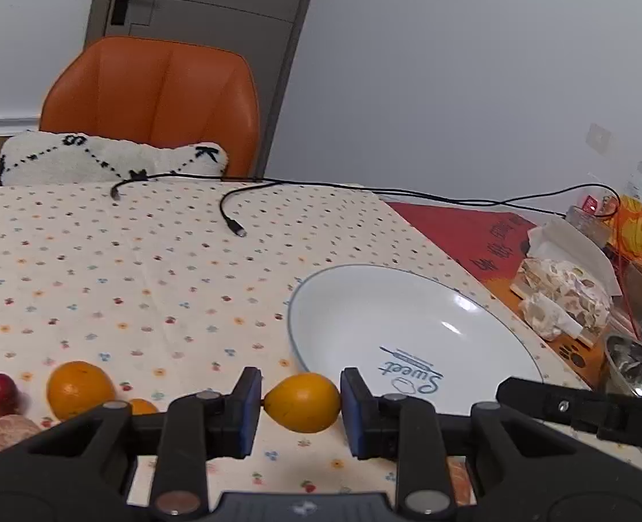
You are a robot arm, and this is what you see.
(1) Please report the distance between the lens and the point at column 164, row 96.
Solution: Approx. 84.9 cm
(2) What is the distance between the point at column 173, row 363 and the point at column 232, row 311, measured point to point?
Solution: Approx. 7.8 cm
(3) Estimate the camera's range to the point at column 470, row 445.
Solution: Approx. 9.2 cm
(4) closer to camera: the point at column 474, row 55 or the point at column 41, row 348?
Solution: The point at column 41, row 348
(5) Estimate the distance that separates the point at column 470, row 445 and the point at column 149, row 343.
Solution: Approx. 24.0 cm
